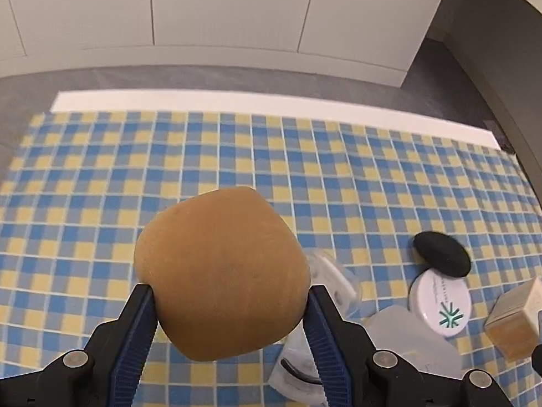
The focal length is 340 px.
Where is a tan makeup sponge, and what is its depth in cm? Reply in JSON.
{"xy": [225, 266], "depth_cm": 10.4}
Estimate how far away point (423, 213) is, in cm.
27.3
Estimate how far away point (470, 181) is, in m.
0.299
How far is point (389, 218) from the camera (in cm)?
26.6
